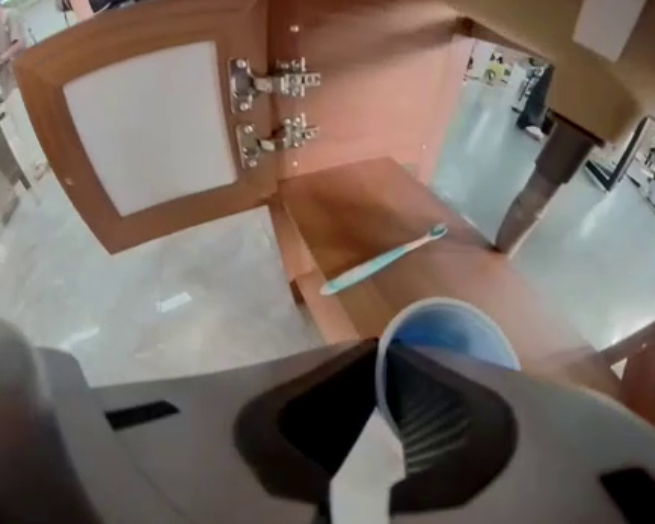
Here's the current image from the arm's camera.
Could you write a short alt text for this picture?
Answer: A wrist camera looks down at a toothbrush lying on a wooden surface beside an open cabinet door.
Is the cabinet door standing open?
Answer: Yes, it's open.
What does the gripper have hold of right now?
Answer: It is holding the rim of a cup that looks blue inside.
I'm checking: the teal toothbrush at (385, 260) further than 54 cm from the camera?
Answer: no
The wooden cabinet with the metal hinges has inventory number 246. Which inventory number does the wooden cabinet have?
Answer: Number 246.
